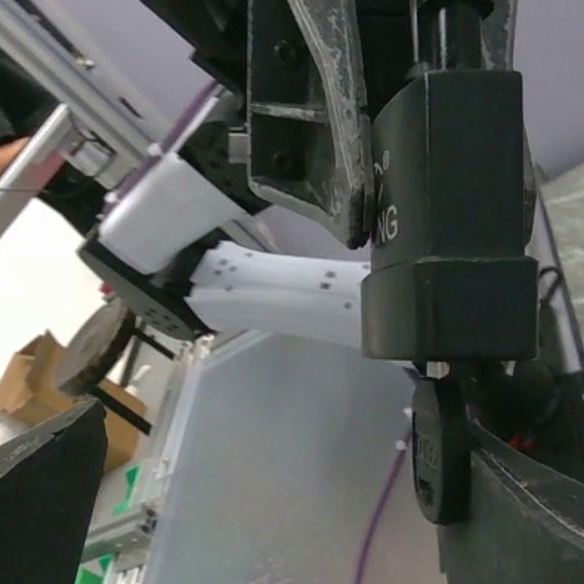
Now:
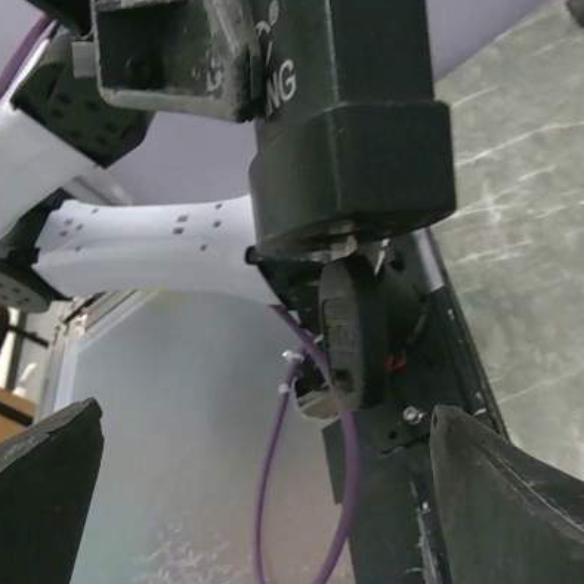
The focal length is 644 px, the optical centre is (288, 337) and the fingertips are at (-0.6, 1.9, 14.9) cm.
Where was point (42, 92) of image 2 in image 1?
[203, 145]
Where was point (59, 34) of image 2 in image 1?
[225, 95]
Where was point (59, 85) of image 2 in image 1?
[219, 140]
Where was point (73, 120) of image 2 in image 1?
[227, 171]
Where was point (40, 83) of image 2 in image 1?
[203, 138]
